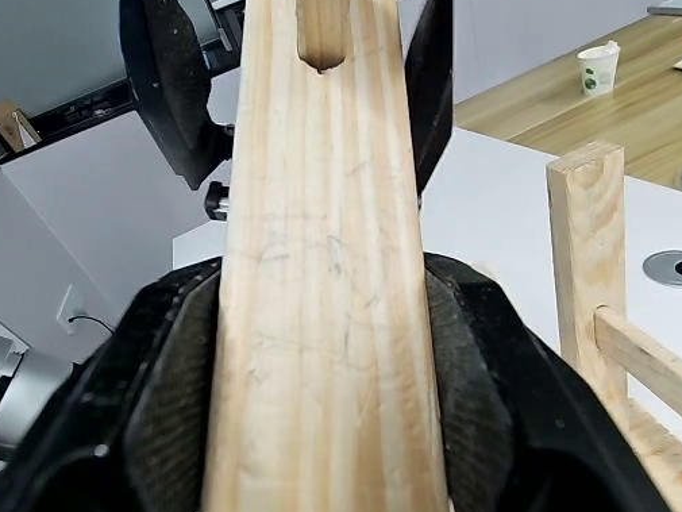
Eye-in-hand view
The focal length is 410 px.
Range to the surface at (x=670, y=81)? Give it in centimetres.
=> 86.5 centimetres
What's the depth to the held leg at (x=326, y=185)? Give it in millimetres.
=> 94 millimetres
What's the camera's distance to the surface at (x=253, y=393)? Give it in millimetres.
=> 75 millimetres
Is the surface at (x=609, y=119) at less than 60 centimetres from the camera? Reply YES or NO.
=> NO
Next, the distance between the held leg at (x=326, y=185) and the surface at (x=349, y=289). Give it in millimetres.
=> 26 millimetres
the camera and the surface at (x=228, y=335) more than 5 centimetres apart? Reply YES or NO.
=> YES
